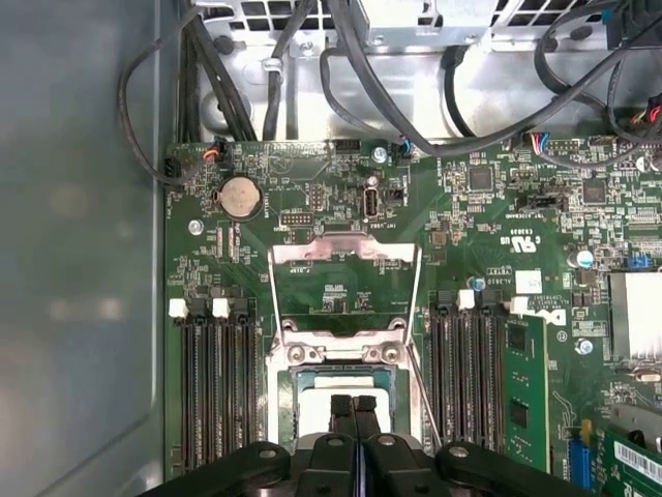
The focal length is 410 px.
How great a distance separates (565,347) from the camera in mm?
204

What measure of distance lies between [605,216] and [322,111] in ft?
0.518

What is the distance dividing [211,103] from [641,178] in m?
0.231

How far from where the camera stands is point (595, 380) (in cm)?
20.3

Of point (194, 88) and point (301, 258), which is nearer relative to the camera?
point (301, 258)

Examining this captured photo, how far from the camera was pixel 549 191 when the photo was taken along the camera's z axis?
208 mm

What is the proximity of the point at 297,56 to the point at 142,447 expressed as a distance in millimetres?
214

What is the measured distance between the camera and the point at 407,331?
200 millimetres

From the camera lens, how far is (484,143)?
0.202 metres

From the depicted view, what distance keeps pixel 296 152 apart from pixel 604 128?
0.552ft

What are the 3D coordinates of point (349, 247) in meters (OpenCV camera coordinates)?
(0.010, -0.003, 0.205)

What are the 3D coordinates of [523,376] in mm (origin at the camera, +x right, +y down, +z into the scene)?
(88, 55, 183)

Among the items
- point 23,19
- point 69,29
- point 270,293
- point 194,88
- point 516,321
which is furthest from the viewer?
point 194,88

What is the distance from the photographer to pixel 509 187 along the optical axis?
8.24 inches

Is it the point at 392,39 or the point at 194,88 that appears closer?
the point at 392,39

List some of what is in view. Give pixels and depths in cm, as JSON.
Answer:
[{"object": "cpu cover", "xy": [344, 249], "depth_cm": 20.5}]

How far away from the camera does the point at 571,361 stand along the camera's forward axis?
20.4cm

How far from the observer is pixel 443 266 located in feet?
0.680
